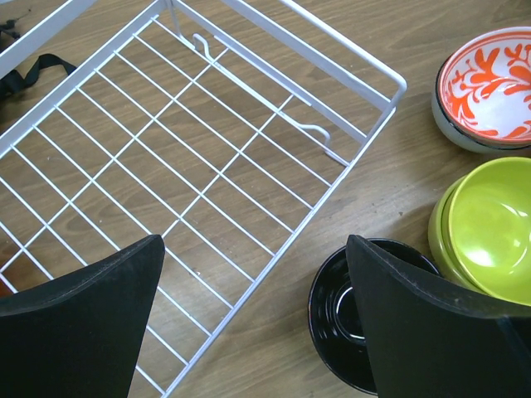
[INFO] Euclidean distance to the black-inside bowl located at [336, 331] from fingertips: 17 centimetres.
[INFO] the lime-green bowl located at [489, 213] left-right offset: Right by 20 centimetres.
[INFO] tool tip to the lime-green bowl located at [489, 213] along axis: 9 centimetres.
